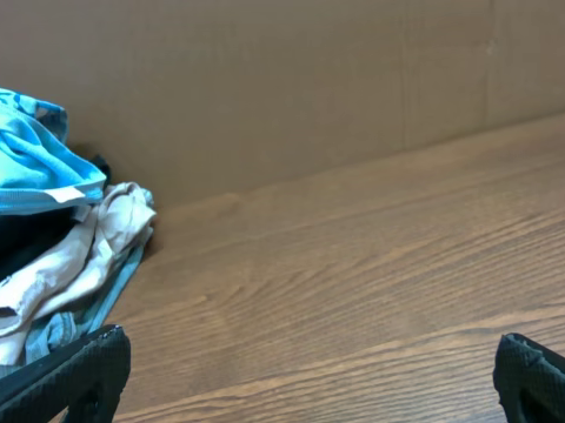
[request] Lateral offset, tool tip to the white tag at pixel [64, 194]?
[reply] Should be 9.4in left.
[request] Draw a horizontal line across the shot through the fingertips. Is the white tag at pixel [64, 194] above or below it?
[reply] The white tag at pixel [64, 194] appears above the fingertips in the shot.
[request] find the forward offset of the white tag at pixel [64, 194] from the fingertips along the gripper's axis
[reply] 10.2in along the approach axis.
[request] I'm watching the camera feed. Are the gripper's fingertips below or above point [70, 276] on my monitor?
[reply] The gripper's fingertips appear below point [70, 276] in the 2D image.
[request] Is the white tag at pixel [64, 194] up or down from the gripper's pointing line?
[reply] Go down.
